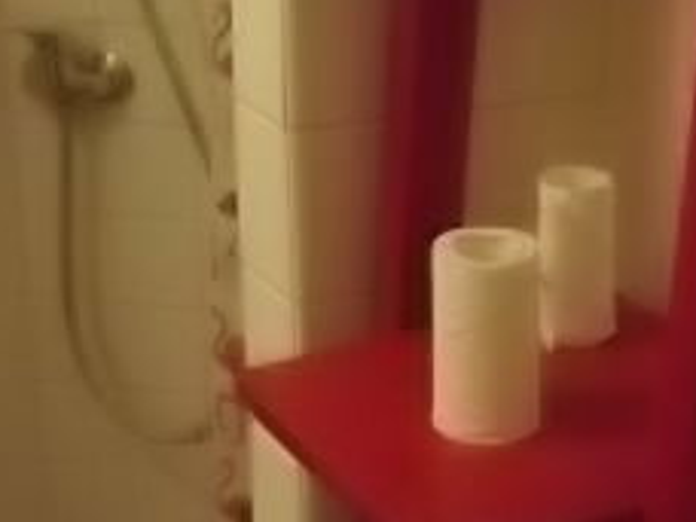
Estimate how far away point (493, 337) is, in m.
0.75
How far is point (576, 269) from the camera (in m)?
0.87
